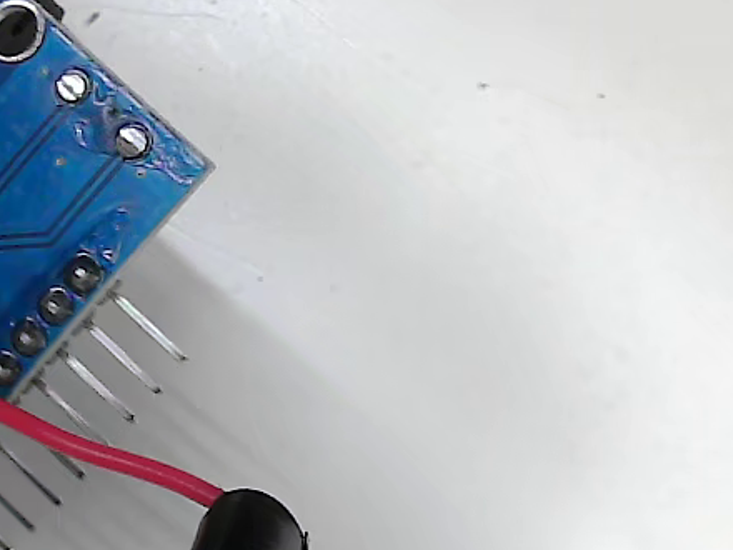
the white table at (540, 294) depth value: 6in
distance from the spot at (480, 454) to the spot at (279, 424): 1in
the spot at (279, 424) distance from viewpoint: 6in
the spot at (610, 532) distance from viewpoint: 6in
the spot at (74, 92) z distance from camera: 4in
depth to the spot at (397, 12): 6in
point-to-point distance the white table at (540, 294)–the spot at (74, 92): 3in
